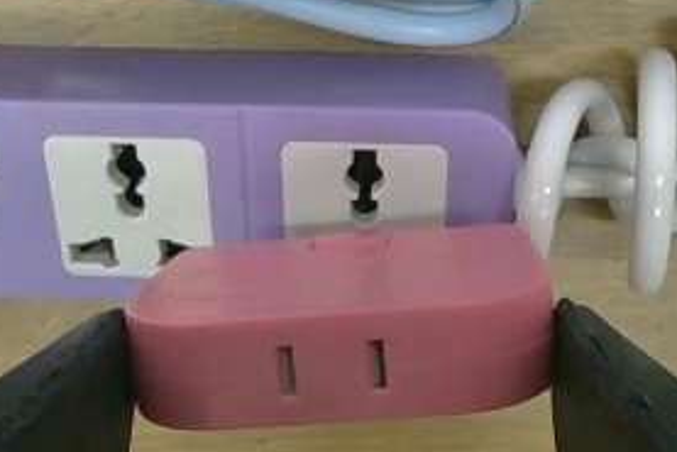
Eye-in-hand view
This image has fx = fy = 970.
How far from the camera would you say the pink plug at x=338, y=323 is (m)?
0.136
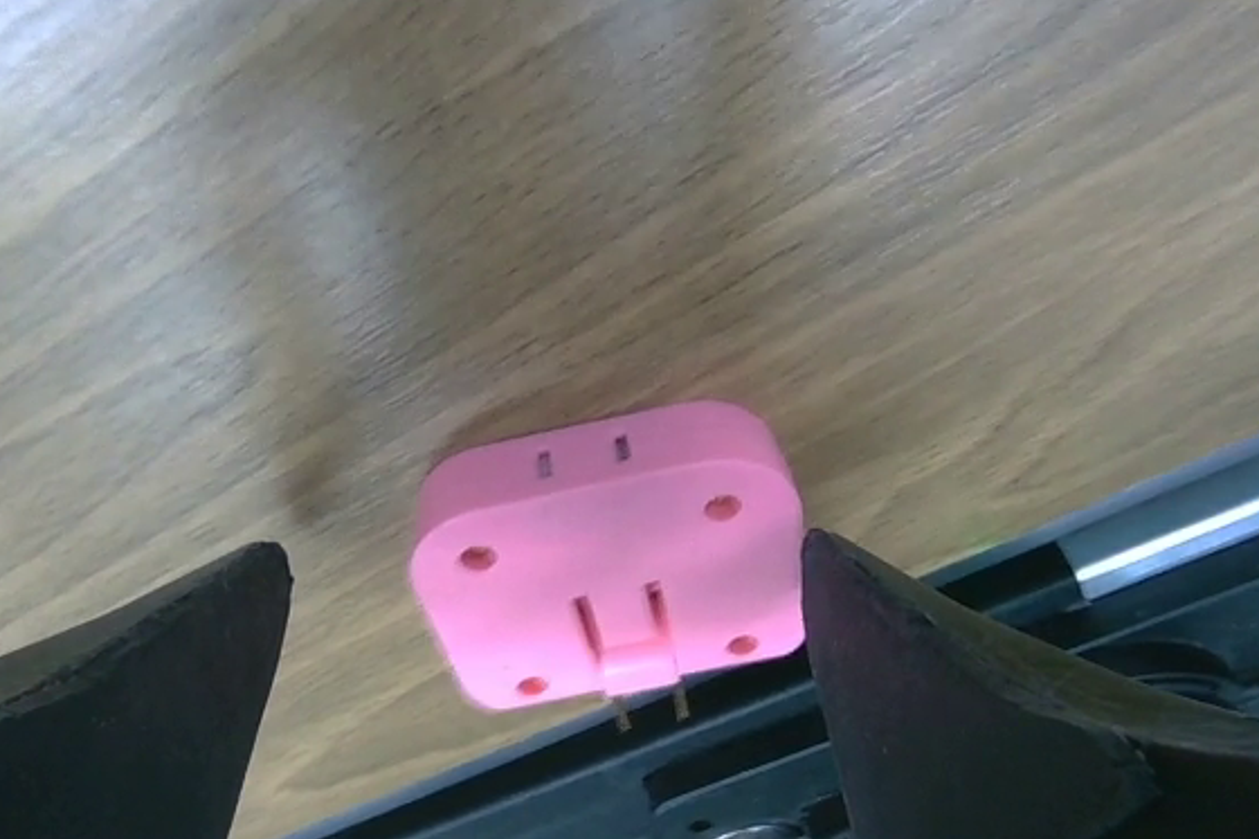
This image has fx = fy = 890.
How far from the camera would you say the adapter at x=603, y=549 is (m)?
0.142
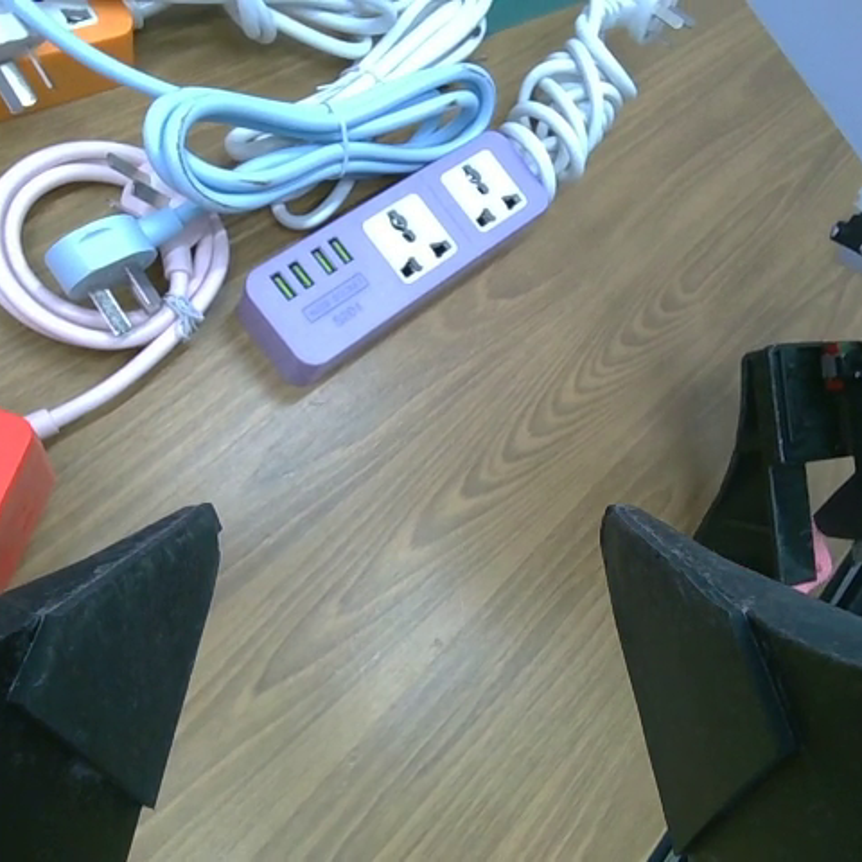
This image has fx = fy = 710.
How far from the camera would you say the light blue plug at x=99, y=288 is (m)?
0.261
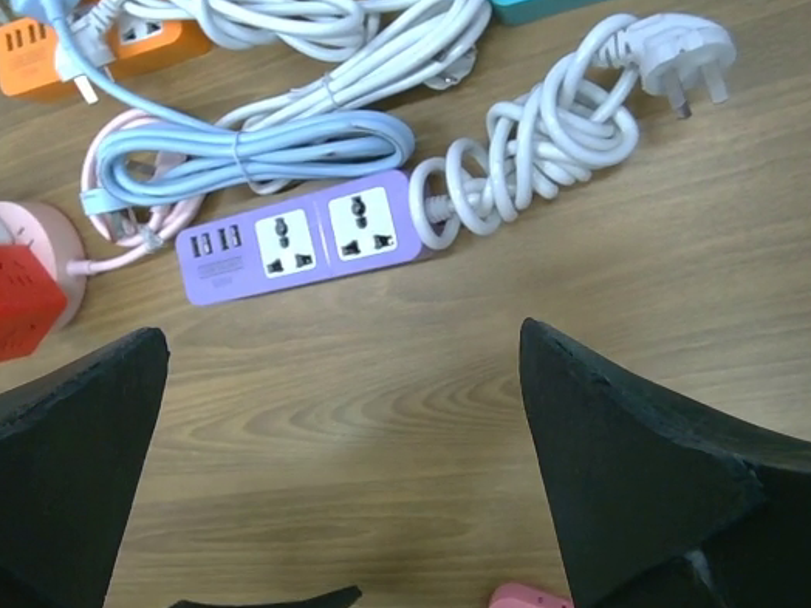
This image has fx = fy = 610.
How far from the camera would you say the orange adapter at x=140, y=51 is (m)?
0.382
